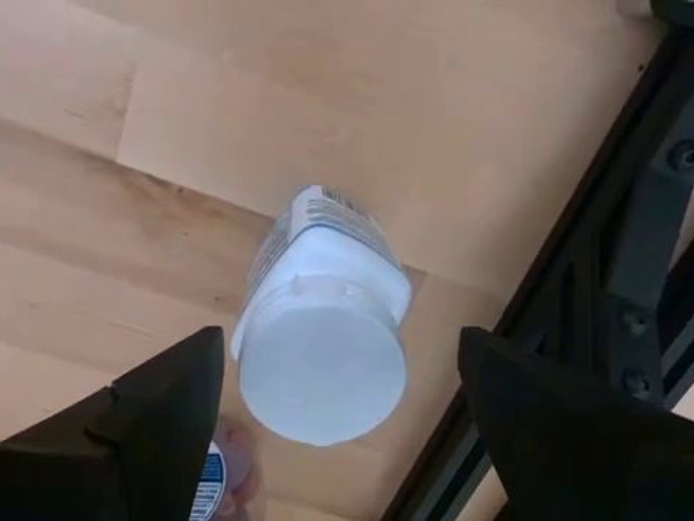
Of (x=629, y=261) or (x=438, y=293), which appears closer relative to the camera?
(x=629, y=261)

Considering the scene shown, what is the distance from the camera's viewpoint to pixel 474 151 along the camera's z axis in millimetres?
175

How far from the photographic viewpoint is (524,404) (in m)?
0.084

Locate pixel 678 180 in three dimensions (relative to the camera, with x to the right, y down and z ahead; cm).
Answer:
(10.5, -2.5, 15.8)

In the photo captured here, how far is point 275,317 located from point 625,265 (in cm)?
11.5

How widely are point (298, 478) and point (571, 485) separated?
181mm

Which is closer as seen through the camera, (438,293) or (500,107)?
(500,107)

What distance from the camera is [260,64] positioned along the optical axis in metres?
0.156

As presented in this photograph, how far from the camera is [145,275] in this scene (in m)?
0.181

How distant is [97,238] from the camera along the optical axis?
0.173 metres

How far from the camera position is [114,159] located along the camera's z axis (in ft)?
0.535

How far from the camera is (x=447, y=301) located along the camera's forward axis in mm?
198

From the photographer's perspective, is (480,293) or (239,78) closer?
(239,78)

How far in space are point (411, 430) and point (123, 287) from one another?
14.5 centimetres

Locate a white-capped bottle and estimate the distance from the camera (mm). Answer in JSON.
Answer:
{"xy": [314, 333], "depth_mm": 106}

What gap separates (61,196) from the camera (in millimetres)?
166

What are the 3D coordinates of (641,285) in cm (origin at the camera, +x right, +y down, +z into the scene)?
(9.1, 0.8, 15.4)

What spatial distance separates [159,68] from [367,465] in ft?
0.641
